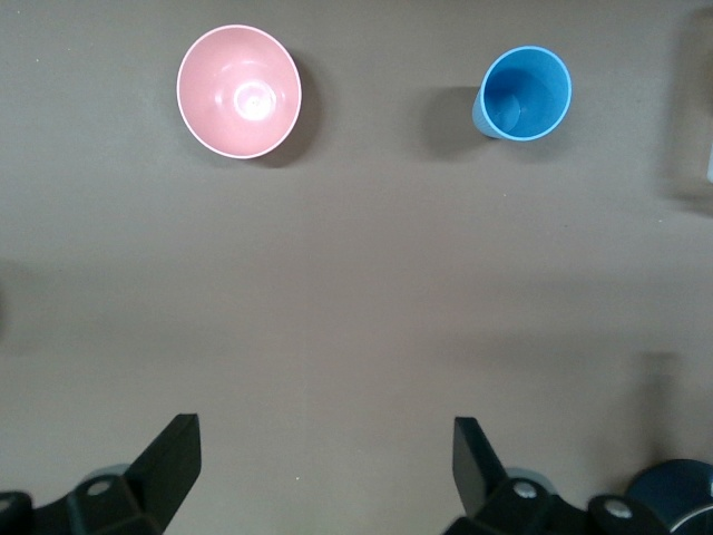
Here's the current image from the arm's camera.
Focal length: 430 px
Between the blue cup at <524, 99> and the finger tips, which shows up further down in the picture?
the finger tips
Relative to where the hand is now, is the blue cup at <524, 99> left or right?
right
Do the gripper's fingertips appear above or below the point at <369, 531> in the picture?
above
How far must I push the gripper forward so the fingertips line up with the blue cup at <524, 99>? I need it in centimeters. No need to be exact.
34 centimeters
